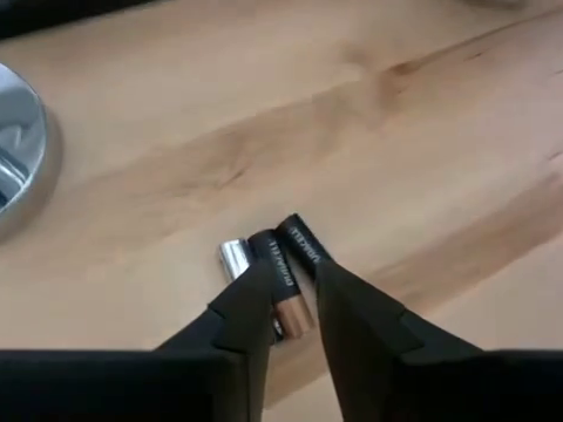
The range from the camera to the point at <358, 373> is 7.3cm.
The straight-line distance between the point at <511, 293> and the point at <43, 134> is 24.4cm.
Behind the point at <331, 395>, at a greater camera distance, sits the point at <454, 298>, by 2.7cm.
